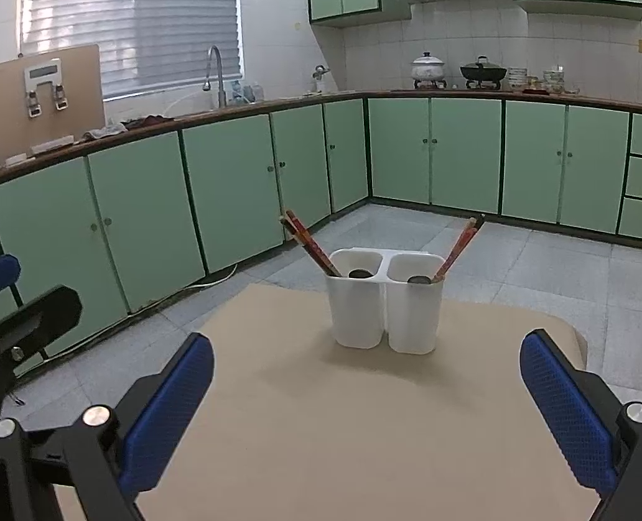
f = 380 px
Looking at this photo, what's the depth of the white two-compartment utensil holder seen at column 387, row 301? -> 46.9cm
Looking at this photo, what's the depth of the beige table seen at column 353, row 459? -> 36.1cm
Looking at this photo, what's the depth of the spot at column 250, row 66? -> 224.5cm
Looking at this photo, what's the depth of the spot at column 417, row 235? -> 207.4cm
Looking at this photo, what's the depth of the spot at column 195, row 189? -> 159.8cm
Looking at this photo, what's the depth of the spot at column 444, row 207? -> 232.5cm
